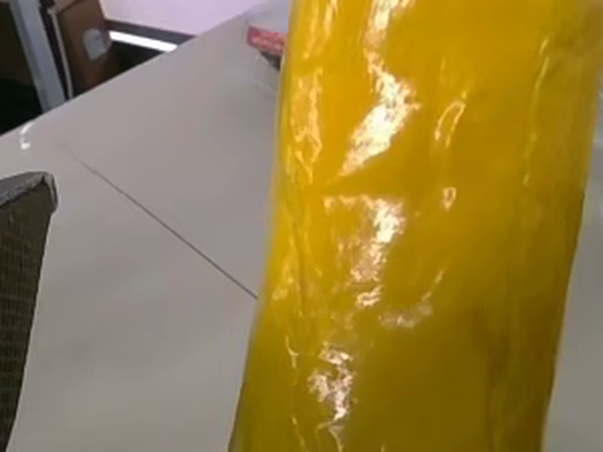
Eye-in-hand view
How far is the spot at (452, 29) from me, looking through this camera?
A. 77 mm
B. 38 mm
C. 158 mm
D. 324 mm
A
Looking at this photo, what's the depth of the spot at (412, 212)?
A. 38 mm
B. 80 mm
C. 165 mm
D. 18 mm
B
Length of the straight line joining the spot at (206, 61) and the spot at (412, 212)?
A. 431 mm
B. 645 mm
B
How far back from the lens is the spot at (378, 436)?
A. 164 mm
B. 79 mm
B
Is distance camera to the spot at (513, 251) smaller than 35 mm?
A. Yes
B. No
B
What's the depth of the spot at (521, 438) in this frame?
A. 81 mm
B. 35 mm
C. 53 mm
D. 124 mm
A
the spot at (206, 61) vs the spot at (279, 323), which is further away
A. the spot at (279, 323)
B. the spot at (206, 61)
B
